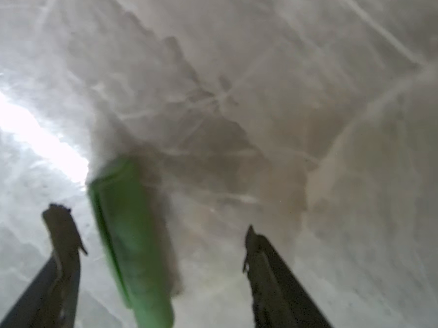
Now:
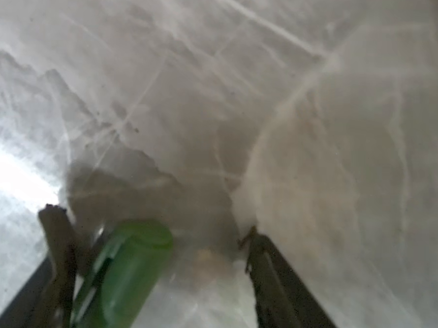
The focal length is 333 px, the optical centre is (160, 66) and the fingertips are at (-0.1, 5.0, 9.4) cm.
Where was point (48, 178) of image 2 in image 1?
[148, 133]
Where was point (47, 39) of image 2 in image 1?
[173, 8]
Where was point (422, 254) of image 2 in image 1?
out of view
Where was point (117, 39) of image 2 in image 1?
[237, 18]
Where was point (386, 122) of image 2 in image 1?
out of view
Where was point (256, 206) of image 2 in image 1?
[327, 188]
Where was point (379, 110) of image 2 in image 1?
out of view
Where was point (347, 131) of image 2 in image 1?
[425, 136]
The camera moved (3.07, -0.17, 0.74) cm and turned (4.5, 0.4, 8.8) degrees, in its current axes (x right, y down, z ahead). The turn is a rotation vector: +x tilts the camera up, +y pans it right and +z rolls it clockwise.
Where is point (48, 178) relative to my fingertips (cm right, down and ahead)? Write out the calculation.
Same point in image 1: (148, 133)
Lens distortion: small
Corrected for the turn = (148, 133) rotated by (-4.5, -0.4, -8.8) degrees = (158, 162)
Shift in x = 158 - 48 = 110 px
Pixels from centre = 158 - 160 = -2 px
Depth = (focal length * move right - pixels from centre * move ahead) / shift = (333 * 3.07 - (-2) * 0.74) / 110 = (1022.31 - (-1.48)) / 110 = 1023.79 / 110 = 9.3 cm
Right of the camera: about -3.1 cm
Down from the camera: about 2.9 cm
Offset = (right, down, depth) - fingertips = (-3.1, 2.9, 9.3) - (-0.1, 5.0, 9.4) = (-3.0, -2.1, -0.1) cm
If I closed now, would that point be between the fingertips? no
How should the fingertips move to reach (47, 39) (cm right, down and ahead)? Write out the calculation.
Same point in image 1: (173, 8)
Lens distortion: small
Corrected for the turn = (173, 8) rotated by (-4.5, -0.4, -8.8) degrees = (164, 33)
Shift in x = 164 - 47 = 117 px
Pixels from centre = 164 - 160 = 4 px
Depth = (focal length * move right - pixels from centre * move ahead) / shift = (333 * 3.07 - 4 * 0.74) / 117 = (1022.31 - 2.96) / 117 = 1019.35 / 117 = 8.7 cm
Right of the camera = (x - centre x) * depth / focal length = (47 - 160) * 8.7 / 333 = -3.0 cm
Down from the camera = (y - centre y) * depth / focal length = (39 - 66) * 8.7 / 333 = -0.7 cm
Offset = (right, down, depth) - fingertips = (-3.0, -0.7, 8.7) - (-0.1, 5.0, 9.4) = (-2.9, -5.7, -0.7) cm
If I closed now, would that point be between the fingertips? no
